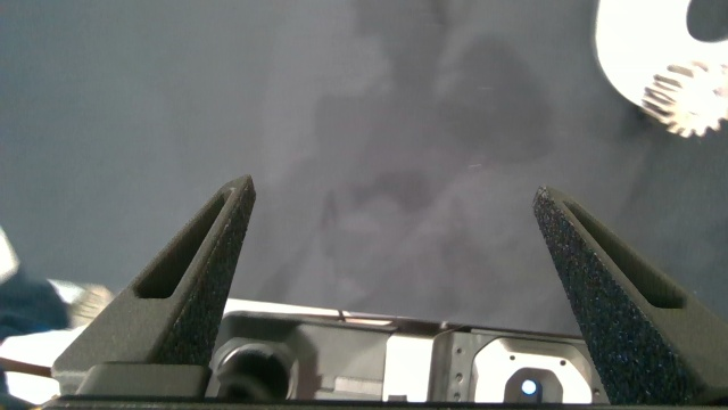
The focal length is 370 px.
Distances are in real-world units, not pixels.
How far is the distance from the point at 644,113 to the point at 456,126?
12.7 centimetres

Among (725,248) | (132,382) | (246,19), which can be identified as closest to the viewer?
(132,382)

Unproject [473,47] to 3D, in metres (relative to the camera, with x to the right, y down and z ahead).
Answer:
(0.073, -0.104, 0.243)

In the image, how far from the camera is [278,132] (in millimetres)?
287

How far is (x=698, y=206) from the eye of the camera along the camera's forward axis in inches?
11.12

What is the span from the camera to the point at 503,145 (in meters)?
0.273

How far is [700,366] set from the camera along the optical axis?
0.065 metres

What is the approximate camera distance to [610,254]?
97mm

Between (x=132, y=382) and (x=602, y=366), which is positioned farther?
(x=602, y=366)

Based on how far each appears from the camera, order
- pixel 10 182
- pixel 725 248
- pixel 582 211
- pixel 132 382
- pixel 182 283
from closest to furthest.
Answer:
1. pixel 132 382
2. pixel 182 283
3. pixel 582 211
4. pixel 725 248
5. pixel 10 182

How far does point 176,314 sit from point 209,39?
0.240 meters

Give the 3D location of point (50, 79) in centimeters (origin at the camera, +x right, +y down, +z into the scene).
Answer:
(-24.3, -9.7, 28.4)

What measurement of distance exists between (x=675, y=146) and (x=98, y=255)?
1.690 ft

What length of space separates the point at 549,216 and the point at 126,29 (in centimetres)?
29.6

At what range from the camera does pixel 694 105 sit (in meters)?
0.227

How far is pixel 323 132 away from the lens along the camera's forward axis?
0.929 feet

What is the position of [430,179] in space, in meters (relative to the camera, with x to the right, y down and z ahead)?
(0.053, -0.020, 0.293)

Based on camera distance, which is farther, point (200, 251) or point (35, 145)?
point (35, 145)

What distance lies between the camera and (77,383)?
62 mm

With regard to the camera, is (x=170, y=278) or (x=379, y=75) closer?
(x=170, y=278)

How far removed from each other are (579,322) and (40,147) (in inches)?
16.12

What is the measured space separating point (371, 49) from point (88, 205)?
0.979 ft

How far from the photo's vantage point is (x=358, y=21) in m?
0.242
